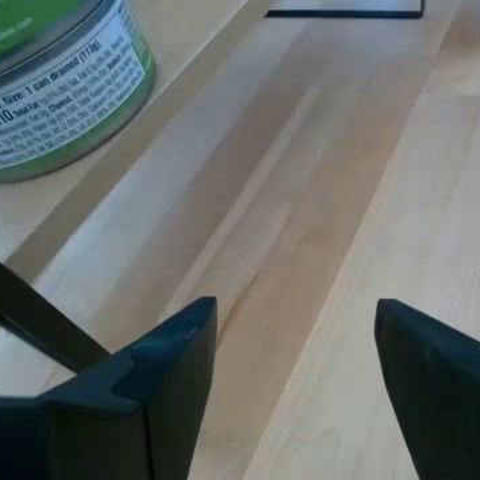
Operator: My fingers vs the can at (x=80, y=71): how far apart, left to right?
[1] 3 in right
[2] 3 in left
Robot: 2
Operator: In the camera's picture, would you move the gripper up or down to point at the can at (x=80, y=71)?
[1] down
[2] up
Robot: 2
